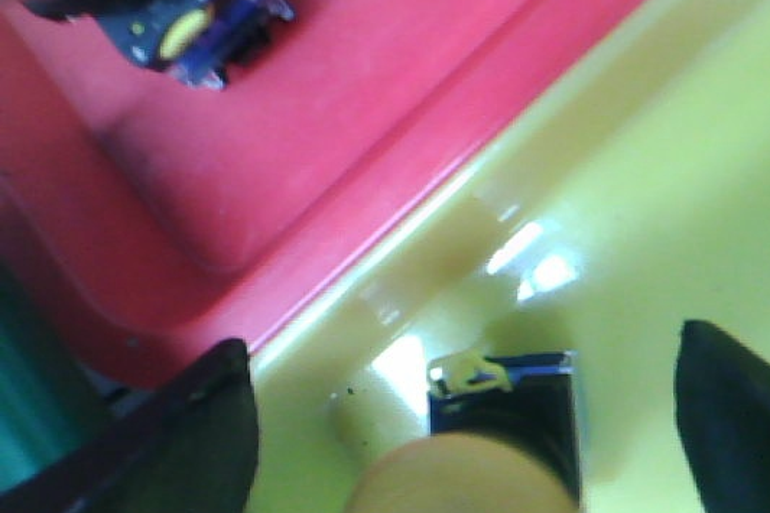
How should I move — left/right, up/down — so the gripper aims at the yellow button?
1) 6.0 cm right, 5.1 cm down 2) 6.0 cm left, 5.1 cm up 3) 6.0 cm left, 5.1 cm down 4) 6.0 cm right, 5.1 cm up
2) 6.0 cm left, 5.1 cm up
If we only count the gripper's forward direction, how far is the red plastic tray near 178,216 from the fingertips?
1) 3.7 cm 2) 8.1 cm
2) 8.1 cm
Which side of the fingers is the red plastic tray near 178,216 on, and how far over?
1) 7.9 cm left 2) 7.9 cm right
1) 7.9 cm left
Work out how the tool tip must move in its own frame to touch the yellow plastic tray near 720,171.
1) 5.8 cm right, 1.7 cm up, 6.0 cm forward 2) 5.8 cm left, 1.7 cm up, 6.0 cm forward
1) 5.8 cm right, 1.7 cm up, 6.0 cm forward
Is the gripper going to be short of the yellow button even after moving 10 cm in the direction it points?
1) No 2) Yes
1) No
